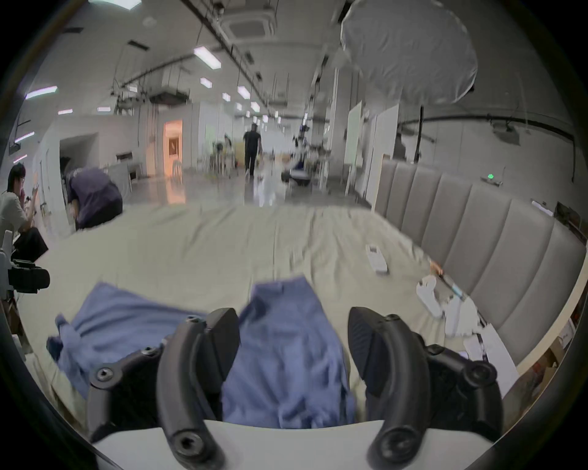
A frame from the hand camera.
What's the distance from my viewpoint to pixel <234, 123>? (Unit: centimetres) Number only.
594.0
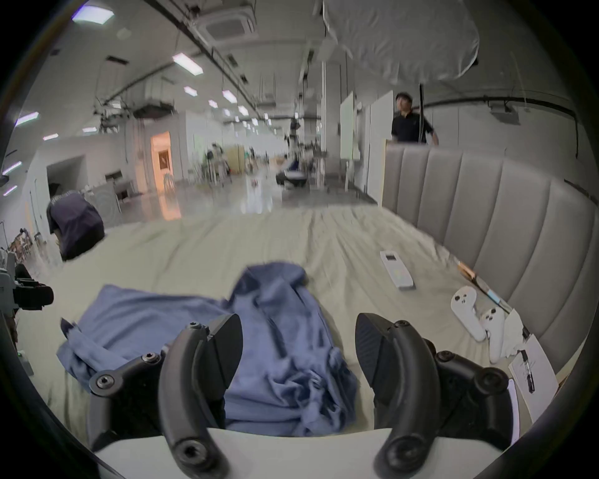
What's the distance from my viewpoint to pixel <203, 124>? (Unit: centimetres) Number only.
537.6
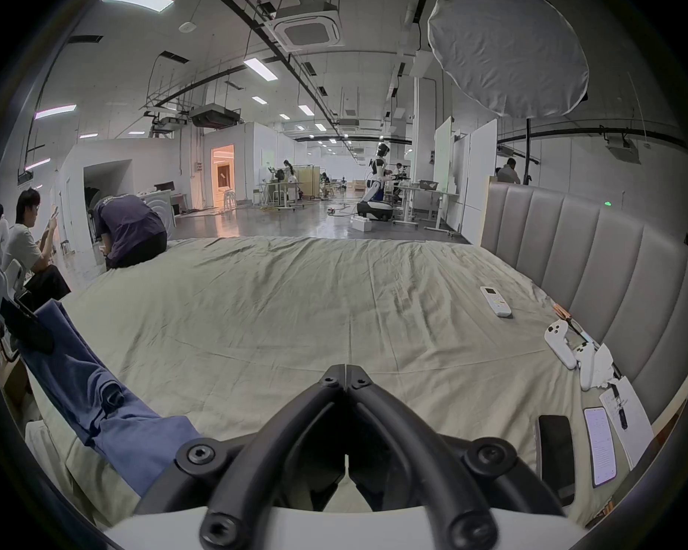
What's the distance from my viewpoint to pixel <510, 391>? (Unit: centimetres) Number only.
23.6
